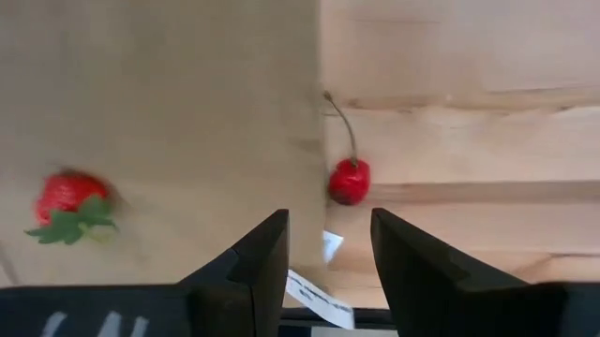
[request] Can you tell how far the red cherry near x=351, y=176 is from the camera?
A) 41mm
B) 75mm
C) 137mm
[reply] C
[request] If I'm looking through this camera, how far away is the thin curved stem near x=325, y=94?
A) 27mm
B) 79mm
C) 46mm
D) 135mm
[reply] D
[request] will need to grip the red cherry near x=351, y=176, how wide is it
[reply] 18mm
